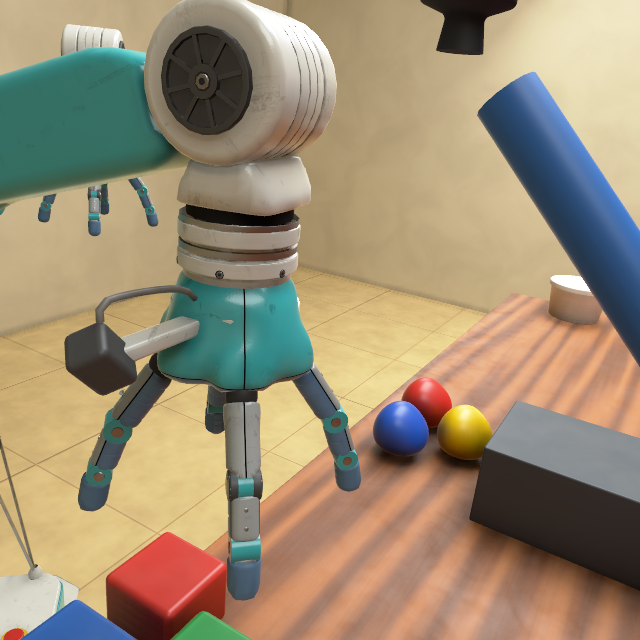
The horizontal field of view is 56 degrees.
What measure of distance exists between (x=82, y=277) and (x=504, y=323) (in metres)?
2.687

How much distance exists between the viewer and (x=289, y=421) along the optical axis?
240.5cm

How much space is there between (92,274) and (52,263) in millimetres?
264

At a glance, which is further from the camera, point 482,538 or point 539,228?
point 539,228

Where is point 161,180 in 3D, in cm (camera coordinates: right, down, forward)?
(-93.8, -82.5, 356.6)

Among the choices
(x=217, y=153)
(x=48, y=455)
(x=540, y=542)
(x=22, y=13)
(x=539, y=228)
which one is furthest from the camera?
(x=539, y=228)

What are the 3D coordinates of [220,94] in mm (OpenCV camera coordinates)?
(-40, -90, 241)

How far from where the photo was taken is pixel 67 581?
4.592ft

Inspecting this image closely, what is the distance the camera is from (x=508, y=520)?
1.794 feet

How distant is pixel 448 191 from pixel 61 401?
265.5 centimetres

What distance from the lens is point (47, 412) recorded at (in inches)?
90.65

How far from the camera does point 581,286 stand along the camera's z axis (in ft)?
3.820

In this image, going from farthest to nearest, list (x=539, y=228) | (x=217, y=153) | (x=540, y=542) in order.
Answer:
(x=539, y=228) → (x=540, y=542) → (x=217, y=153)

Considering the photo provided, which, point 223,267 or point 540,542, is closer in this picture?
point 223,267

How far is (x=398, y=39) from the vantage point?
382.1cm

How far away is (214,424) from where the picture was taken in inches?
15.99

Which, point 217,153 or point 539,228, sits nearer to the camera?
point 217,153

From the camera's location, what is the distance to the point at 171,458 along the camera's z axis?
2092 mm

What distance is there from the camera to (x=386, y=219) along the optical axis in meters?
4.171

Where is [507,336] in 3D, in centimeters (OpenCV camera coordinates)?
(33.0, 2.9, 106.0)

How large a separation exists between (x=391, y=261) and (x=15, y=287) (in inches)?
93.90

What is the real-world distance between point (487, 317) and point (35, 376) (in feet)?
6.893

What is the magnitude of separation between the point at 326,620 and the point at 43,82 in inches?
15.47
